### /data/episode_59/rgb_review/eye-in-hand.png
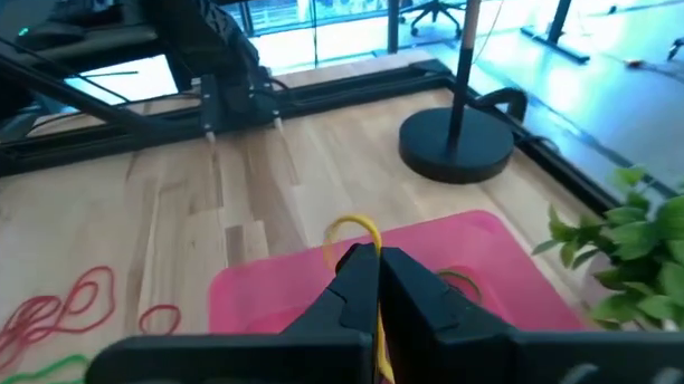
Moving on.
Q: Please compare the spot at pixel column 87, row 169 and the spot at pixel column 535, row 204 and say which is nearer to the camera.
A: It's the spot at pixel column 535, row 204.
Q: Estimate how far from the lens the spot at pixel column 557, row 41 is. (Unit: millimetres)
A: 3082 mm from the camera.
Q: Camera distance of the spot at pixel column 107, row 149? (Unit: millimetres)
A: Close to 565 mm.
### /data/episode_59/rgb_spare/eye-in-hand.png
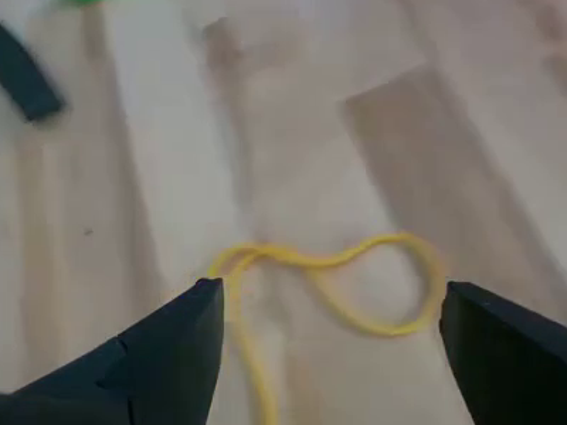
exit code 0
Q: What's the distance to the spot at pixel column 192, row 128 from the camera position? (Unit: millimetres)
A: I'd say 195 mm.
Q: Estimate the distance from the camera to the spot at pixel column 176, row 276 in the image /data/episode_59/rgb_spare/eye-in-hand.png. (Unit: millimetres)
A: Depth: 177 mm.
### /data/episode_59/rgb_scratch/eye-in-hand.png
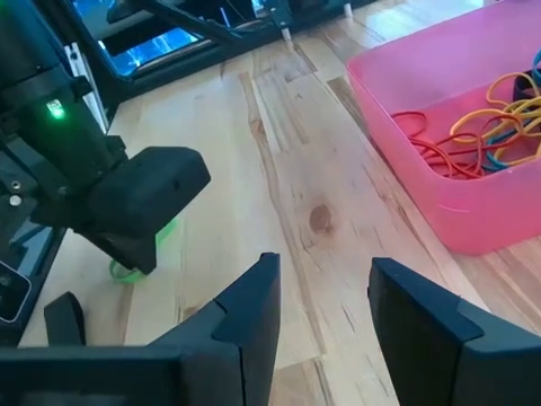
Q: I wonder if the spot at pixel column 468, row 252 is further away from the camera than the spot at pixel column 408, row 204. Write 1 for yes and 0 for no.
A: 0
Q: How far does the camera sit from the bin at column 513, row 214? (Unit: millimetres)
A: Somewhere near 182 mm.
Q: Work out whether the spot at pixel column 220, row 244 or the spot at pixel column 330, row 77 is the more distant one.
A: Probably the spot at pixel column 330, row 77.
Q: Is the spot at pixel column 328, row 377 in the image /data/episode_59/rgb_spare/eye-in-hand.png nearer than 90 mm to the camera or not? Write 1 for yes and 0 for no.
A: 0
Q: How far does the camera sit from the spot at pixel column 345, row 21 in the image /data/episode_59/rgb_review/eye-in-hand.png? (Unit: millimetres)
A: Roughly 3454 mm.
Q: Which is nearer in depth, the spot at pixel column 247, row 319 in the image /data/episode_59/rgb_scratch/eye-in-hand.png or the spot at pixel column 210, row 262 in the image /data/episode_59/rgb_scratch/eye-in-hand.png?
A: The closer one is the spot at pixel column 247, row 319 in the image /data/episode_59/rgb_scratch/eye-in-hand.png.
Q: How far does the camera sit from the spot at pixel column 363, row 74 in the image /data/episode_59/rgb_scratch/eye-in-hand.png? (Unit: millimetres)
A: It's roughly 308 mm from the lens.
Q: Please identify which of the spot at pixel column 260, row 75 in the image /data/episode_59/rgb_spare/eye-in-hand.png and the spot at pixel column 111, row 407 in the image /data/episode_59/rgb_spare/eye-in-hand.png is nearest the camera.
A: I'd say the spot at pixel column 111, row 407 in the image /data/episode_59/rgb_spare/eye-in-hand.png.
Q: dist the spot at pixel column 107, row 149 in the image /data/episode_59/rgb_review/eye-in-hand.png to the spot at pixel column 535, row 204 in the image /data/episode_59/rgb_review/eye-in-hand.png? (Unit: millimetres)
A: The distance is about 616 mm.
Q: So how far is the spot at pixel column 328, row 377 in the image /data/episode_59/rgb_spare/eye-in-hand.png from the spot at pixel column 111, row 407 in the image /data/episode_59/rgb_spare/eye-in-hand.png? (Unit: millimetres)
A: That's roughly 110 mm.
